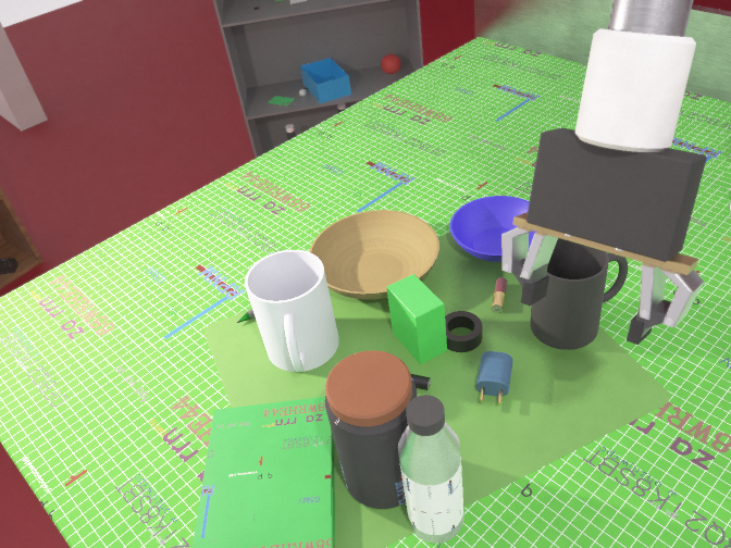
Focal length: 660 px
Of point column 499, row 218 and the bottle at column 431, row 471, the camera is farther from point column 499, row 218.
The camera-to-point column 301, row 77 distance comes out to 247.9 cm.
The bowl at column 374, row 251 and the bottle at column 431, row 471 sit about 44.0 cm from each other.
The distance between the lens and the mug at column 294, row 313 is 72.1 cm.
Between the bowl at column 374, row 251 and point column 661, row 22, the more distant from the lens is the bowl at column 374, row 251.
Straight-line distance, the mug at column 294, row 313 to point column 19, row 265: 197.3 cm.
